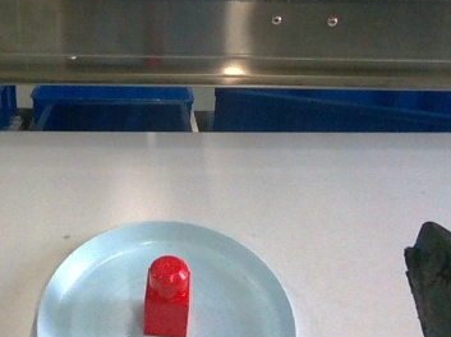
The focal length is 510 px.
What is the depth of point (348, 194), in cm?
51.7
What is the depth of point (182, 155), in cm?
56.7
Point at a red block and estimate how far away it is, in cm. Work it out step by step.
Pixel: (168, 295)
Endpoints: (146, 294), (189, 298)
Apparent span = √((189 − 146)² + (298 − 294)²) = 43 px
Actual span ≈ 3.0 cm
Distance from the camera = focal length × actual span / apparent span = 510 × 3.0 / 43 = 35.6 cm
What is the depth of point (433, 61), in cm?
53.4
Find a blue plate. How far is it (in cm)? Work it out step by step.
Pixel: (93, 312)
Endpoints: (37, 317), (293, 317)
Apparent span = 293 − 37 = 256 px
Actual span ≈ 18.2 cm
Distance from the camera = focal length × actual span / apparent span = 510 × 18.2 / 256 = 36.3 cm
